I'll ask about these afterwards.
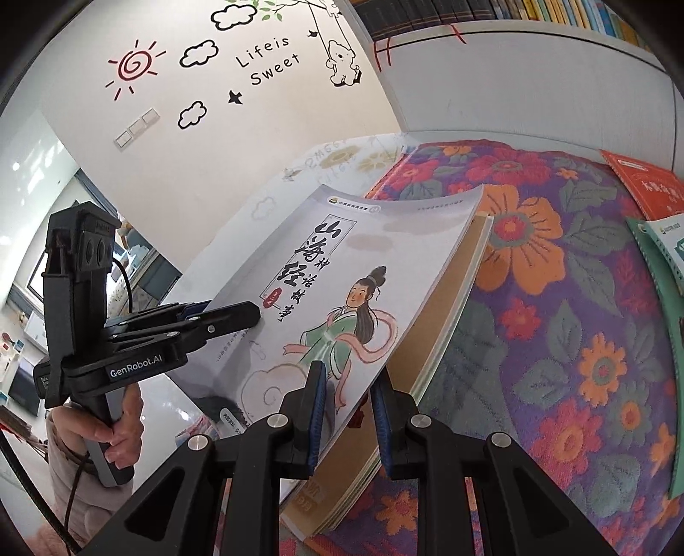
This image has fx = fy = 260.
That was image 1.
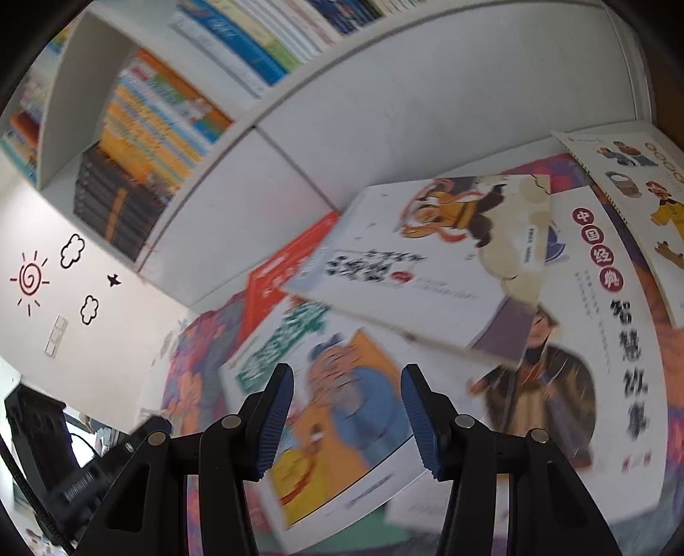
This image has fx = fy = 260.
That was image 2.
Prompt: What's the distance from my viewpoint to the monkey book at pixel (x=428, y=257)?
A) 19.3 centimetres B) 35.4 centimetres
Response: A

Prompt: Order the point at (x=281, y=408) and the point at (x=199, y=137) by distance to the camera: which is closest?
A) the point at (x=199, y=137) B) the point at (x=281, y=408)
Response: B

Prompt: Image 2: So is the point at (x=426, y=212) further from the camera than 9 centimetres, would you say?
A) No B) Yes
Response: B

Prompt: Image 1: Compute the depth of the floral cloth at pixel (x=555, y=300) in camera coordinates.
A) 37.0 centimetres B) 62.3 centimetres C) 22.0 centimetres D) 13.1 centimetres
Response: D

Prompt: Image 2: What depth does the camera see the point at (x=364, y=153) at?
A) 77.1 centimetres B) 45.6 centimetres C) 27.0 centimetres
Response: C

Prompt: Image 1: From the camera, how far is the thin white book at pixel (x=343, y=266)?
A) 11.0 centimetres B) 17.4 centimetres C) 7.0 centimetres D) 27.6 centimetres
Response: B

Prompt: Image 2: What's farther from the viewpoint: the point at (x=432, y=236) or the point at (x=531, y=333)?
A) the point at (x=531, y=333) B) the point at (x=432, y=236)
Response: B

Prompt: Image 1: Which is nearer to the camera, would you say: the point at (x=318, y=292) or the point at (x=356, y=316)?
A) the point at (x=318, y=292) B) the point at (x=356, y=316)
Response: B

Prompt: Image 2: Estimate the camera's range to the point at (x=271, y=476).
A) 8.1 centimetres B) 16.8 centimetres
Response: B

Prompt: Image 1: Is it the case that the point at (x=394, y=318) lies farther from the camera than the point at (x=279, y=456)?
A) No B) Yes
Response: B

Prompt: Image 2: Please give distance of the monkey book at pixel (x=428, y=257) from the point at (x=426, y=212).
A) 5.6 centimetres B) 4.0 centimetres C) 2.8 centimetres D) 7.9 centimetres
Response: A

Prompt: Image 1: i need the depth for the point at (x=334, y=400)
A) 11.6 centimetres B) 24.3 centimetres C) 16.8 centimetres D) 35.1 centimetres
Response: A

